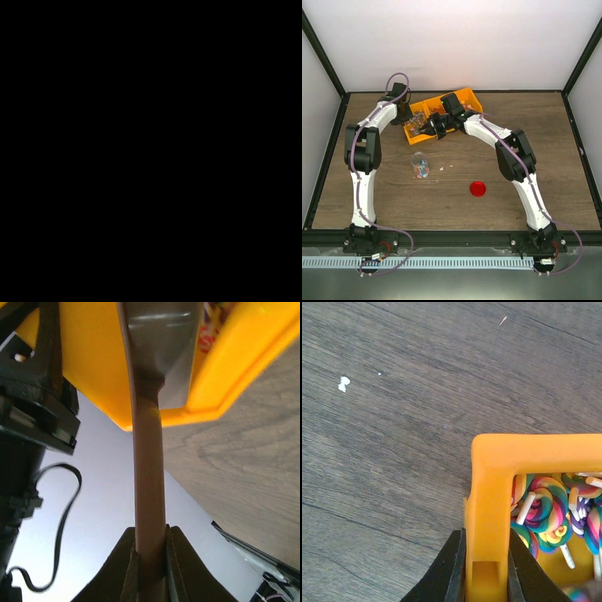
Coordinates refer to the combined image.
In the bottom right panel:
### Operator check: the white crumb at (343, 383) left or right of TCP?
Left

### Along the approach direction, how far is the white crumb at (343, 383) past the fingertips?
~6.3cm

